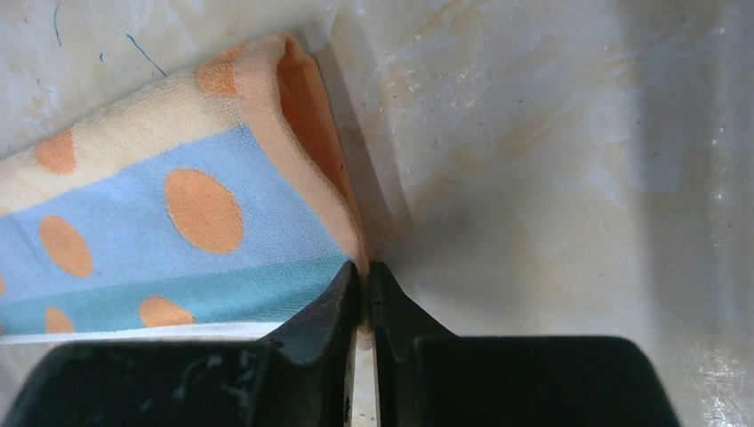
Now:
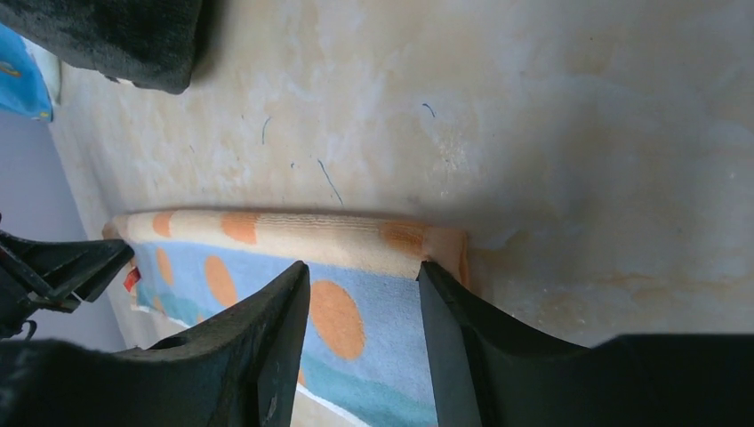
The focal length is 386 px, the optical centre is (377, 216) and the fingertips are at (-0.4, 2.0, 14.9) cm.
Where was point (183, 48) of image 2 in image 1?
out of view
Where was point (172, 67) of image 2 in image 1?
out of view
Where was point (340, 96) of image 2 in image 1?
out of view
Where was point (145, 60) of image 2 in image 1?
out of view
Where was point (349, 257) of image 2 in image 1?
[174, 129]
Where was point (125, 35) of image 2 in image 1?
out of view
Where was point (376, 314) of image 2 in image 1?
[236, 176]
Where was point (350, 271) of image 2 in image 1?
[184, 146]
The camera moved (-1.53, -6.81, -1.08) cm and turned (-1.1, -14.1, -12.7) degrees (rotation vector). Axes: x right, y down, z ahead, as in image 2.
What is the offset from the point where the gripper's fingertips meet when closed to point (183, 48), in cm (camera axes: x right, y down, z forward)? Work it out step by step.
Match in image 1: out of view, so can't triangulate
Depth ≈ 19.2 cm
Right of the camera ≈ -9.8 cm
Down from the camera ≈ -8.4 cm
From the fingertips = (right, down, depth) - fingertips = (-9.8, -8.4, 19.2) - (-0.4, 2.0, 14.9) = (-9.4, -10.4, 4.3) cm
Between the fingers? no
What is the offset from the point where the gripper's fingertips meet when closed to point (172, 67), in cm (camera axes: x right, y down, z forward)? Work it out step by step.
Match in image 1: out of view, so can't triangulate
Depth ≈ 19.8 cm
Right of the camera = (x - centre x) × depth / focal length = (172 - 377) × 19.8 / 386 = -10.5 cm
Down from the camera = (y - centre y) × depth / focal length = (67 - 216) × 19.8 / 386 = -7.6 cm
From the fingertips = (right, down, depth) - fingertips = (-10.5, -7.6, 19.8) - (-0.4, 2.0, 14.9) = (-10.1, -9.6, 4.9) cm
Between the fingers? no
